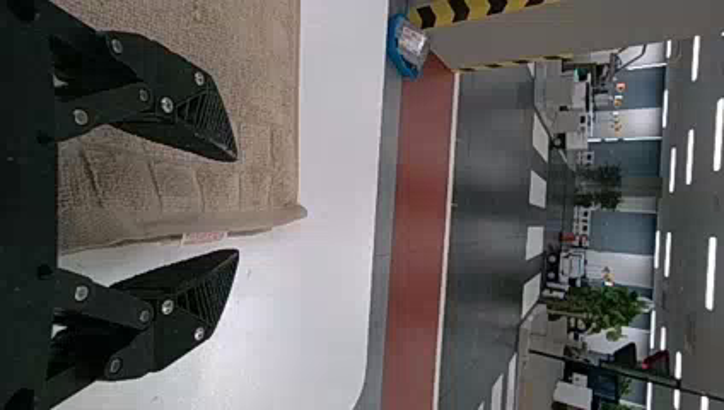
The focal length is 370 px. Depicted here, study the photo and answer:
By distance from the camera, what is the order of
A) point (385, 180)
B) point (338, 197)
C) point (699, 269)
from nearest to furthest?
point (338, 197), point (385, 180), point (699, 269)

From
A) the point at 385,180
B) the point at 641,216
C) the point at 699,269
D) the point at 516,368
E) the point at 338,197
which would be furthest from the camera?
the point at 641,216

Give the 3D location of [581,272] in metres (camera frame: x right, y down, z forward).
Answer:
(4.719, 1.522, 8.126)

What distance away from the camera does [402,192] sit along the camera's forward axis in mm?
2235

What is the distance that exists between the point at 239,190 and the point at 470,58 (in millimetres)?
2558

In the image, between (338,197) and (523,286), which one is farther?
(523,286)

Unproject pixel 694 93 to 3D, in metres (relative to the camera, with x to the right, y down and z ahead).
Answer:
(7.470, -2.525, 8.413)

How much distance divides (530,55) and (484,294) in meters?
2.512

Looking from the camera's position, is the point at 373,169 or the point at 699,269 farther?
the point at 699,269

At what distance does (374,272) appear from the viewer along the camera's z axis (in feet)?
6.570

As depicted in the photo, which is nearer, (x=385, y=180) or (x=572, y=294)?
(x=385, y=180)

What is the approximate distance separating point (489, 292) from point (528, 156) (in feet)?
8.588

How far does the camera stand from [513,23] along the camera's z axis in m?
2.001

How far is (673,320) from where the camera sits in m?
8.830

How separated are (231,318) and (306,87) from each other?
0.180 metres

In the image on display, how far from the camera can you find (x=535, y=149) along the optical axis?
6.218 m

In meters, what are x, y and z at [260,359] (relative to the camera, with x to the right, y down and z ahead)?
(-0.077, 0.113, 0.266)

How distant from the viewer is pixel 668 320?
368.56 inches

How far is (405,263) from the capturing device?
2318mm

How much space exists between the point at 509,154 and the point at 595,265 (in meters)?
11.242

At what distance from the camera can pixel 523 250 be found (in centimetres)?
575.7

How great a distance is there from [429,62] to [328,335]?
2440mm

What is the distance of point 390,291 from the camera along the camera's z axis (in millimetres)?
2172
